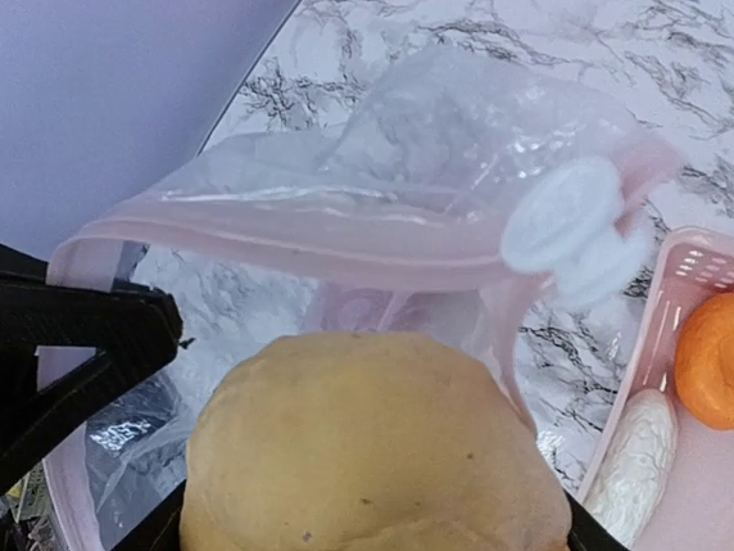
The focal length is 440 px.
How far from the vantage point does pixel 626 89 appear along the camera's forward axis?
293 millimetres

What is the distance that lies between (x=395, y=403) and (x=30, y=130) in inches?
22.83

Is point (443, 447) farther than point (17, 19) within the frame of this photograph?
No

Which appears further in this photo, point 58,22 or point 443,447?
point 58,22

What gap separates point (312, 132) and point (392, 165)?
0.109 meters

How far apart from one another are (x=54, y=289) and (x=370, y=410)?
0.068 m

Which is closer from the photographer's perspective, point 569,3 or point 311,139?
point 569,3

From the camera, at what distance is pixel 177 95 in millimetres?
533

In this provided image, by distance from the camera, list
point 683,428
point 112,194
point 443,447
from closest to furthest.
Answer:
point 443,447, point 683,428, point 112,194

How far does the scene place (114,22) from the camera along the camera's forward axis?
0.415 m

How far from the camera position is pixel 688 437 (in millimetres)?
234

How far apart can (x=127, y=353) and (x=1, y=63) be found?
0.516 meters

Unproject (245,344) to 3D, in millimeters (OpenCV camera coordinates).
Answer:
(-124, 71, 441)

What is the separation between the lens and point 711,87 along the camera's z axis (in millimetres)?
255

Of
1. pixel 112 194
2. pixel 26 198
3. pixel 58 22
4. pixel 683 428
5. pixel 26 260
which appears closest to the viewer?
pixel 26 260

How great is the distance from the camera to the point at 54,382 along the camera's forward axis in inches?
3.57

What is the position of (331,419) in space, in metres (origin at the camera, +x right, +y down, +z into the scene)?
(-0.005, 0.020, 0.061)

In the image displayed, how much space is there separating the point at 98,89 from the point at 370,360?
56.6 centimetres

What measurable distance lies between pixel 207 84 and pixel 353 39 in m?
0.238

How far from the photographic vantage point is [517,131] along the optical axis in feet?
1.093

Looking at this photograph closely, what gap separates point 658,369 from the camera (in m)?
0.251

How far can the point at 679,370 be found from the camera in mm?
216

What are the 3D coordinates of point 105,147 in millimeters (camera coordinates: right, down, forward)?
(-346, -172, 501)
